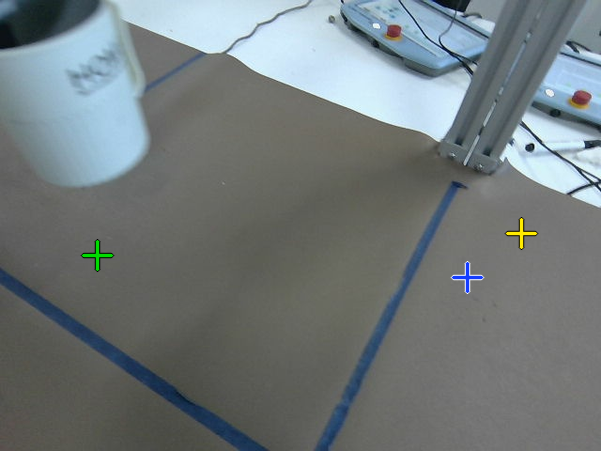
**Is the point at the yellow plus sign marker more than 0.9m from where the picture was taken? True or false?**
False.

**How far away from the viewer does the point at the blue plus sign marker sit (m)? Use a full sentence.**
In camera coordinates, the point at the blue plus sign marker has a depth of 0.390m.

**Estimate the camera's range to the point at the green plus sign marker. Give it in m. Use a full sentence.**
The camera's distance to the point at the green plus sign marker comes out to 0.375m.

